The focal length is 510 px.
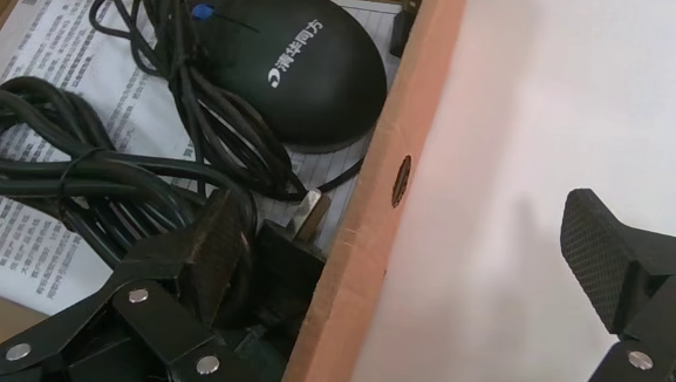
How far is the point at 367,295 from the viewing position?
168 millimetres

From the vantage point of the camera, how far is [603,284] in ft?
0.389

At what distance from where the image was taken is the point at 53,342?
0.093 meters

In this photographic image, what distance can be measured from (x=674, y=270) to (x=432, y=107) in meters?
0.106

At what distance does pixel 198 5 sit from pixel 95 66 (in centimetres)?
7.4

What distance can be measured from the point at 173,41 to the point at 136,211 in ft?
0.213

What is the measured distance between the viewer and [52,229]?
0.227 metres

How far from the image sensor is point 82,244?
22.1 cm

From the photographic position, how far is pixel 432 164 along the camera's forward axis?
0.196 m

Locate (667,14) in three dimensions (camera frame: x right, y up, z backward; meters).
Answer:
(0.128, 0.069, -0.187)

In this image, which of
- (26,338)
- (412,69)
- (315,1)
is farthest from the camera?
(315,1)

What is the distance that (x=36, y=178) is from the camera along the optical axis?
0.672 feet

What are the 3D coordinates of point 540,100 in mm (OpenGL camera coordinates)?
(78, 35, -191)

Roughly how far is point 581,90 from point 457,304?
94 millimetres

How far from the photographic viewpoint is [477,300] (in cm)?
18.0

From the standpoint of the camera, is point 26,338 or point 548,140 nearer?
point 26,338

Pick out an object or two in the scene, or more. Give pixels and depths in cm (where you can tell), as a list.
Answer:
- coiled black cable (49, 165)
- black mouse (286, 55): 18.4 cm

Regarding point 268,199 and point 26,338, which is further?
point 268,199
